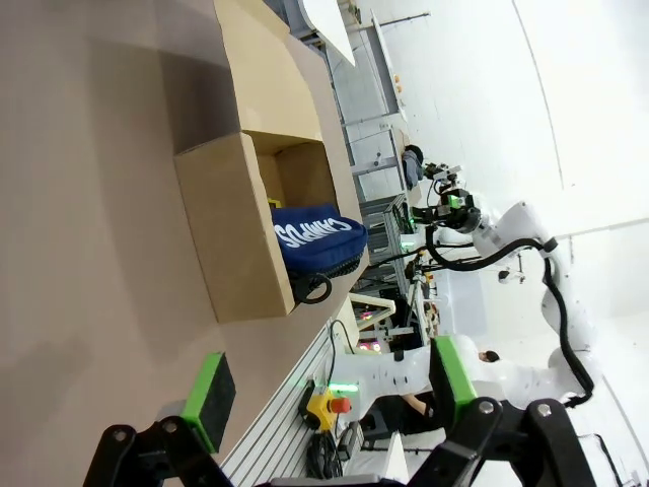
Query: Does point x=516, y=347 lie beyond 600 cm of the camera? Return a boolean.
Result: false
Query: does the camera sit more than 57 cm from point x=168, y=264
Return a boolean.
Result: false
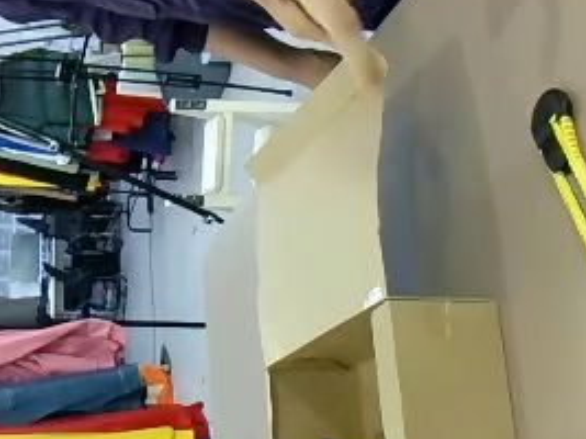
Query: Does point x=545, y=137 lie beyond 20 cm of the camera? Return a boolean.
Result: true
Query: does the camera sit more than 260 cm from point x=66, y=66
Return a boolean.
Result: true
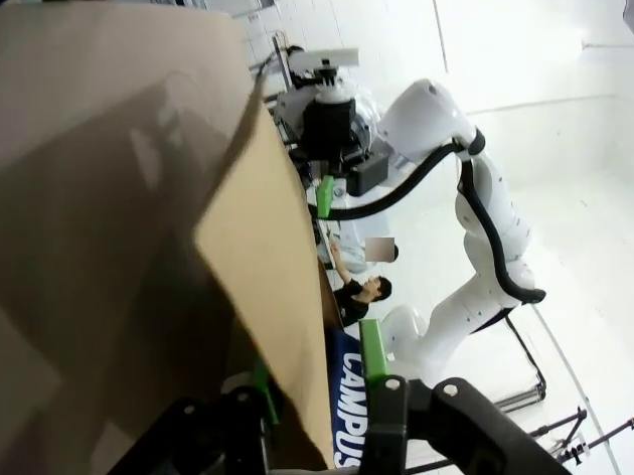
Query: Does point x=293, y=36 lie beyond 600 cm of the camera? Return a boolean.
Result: false
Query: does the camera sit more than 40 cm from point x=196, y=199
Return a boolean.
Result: false
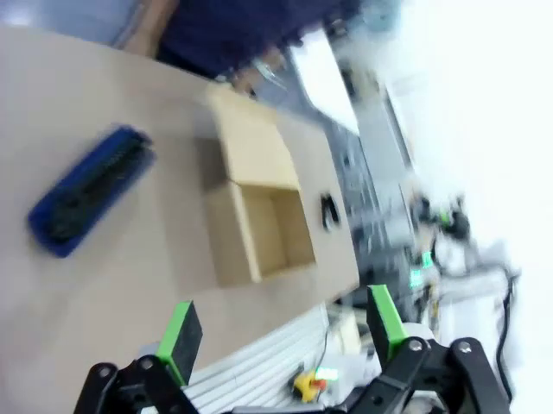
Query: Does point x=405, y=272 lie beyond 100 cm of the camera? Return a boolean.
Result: true
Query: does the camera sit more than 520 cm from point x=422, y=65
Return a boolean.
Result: false
